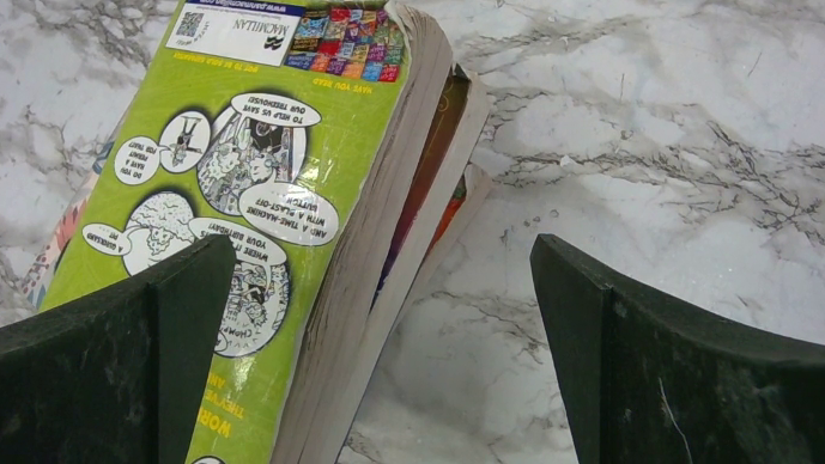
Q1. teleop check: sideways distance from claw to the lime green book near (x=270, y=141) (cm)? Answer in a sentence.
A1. Compared with the fingertips, the lime green book sits off to the side by 4.2 centimetres to the left.

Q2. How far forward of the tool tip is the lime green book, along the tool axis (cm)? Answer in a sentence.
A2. Measured along the approach axis, the fingertips are short of the lime green book by 5.5 centimetres.

